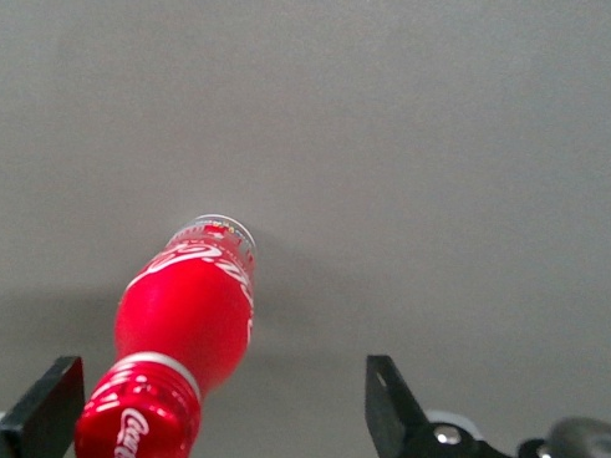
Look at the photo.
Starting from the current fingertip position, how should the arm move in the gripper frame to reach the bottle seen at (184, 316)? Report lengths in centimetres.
1.0 left, 1.8 up, 0.6 back
